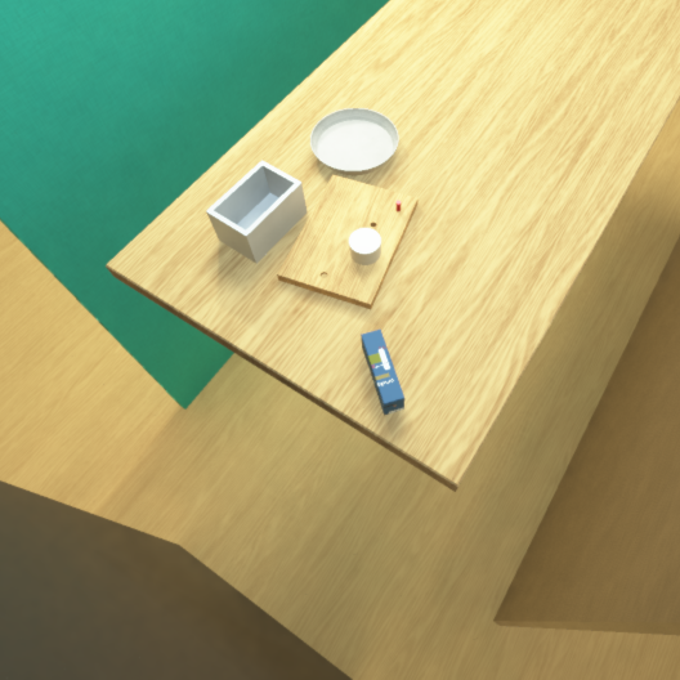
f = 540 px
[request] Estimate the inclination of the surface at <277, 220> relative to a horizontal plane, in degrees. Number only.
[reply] 90
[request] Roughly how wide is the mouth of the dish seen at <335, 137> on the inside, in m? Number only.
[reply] 0.13
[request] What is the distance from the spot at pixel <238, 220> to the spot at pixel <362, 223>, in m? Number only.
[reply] 0.17
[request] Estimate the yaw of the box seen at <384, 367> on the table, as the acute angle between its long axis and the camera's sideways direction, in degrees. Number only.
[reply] 75
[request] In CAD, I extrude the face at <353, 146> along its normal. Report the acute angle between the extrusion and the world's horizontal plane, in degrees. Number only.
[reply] 90
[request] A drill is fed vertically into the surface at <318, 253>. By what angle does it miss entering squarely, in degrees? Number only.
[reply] 0
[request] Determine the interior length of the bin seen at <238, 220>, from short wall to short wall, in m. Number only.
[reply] 0.10
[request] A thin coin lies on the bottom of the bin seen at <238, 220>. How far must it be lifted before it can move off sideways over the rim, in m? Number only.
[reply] 0.05
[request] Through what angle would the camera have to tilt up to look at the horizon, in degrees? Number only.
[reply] 62
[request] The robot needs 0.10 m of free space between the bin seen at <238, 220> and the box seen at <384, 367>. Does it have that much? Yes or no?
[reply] yes
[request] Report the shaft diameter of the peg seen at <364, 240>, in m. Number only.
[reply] 0.04
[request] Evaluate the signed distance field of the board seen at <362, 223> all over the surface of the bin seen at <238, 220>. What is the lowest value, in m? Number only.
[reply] 0.01
